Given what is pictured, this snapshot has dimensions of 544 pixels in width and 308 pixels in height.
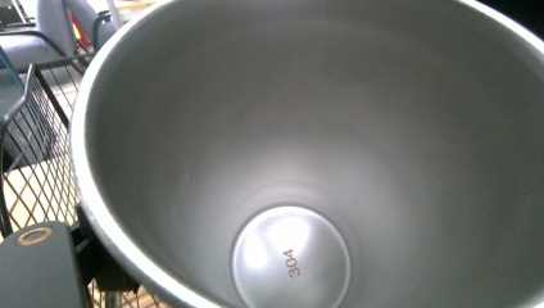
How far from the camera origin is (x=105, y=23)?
282.6 centimetres

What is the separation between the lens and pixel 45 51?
2.448 m

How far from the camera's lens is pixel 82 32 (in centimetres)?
299.3

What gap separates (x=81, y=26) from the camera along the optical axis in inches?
112.17

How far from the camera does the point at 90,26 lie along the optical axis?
279.7cm

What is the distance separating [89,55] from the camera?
298.7 centimetres

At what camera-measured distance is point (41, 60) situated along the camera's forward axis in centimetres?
246.4
